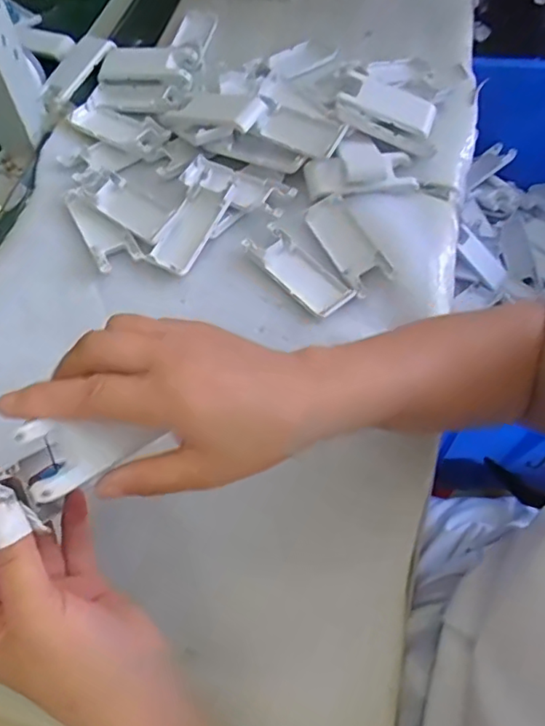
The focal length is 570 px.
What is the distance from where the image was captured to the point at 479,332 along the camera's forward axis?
0.345 metres

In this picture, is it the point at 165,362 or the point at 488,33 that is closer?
the point at 165,362

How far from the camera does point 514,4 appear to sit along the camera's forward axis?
711mm

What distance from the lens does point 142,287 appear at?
0.474 metres

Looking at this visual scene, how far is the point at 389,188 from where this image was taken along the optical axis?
520mm

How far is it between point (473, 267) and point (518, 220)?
0.427ft

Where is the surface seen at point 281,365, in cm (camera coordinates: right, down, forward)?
(0.4, 0.1, 28.8)

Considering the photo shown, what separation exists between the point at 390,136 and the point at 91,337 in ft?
1.284

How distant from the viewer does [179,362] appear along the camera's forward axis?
0.266 m

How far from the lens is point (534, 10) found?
70.9 centimetres

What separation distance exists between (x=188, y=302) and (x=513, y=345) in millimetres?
255

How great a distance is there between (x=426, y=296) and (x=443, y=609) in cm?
23.9

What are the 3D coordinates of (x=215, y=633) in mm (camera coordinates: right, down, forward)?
(-35, 165, 345)

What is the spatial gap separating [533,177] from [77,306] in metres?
0.710

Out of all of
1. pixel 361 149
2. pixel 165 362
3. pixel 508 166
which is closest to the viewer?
pixel 165 362

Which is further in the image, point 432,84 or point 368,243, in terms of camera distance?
point 432,84

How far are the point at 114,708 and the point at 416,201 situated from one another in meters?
0.458

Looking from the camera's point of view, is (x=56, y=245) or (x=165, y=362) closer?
(x=165, y=362)

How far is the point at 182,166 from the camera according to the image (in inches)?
21.24

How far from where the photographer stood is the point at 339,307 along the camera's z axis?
18.06 inches

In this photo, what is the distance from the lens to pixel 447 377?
0.332m

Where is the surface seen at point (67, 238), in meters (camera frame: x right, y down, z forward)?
(-0.181, -0.110, 0.497)

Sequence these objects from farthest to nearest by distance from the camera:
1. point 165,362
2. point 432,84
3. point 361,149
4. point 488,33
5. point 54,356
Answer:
point 488,33 → point 432,84 → point 361,149 → point 54,356 → point 165,362
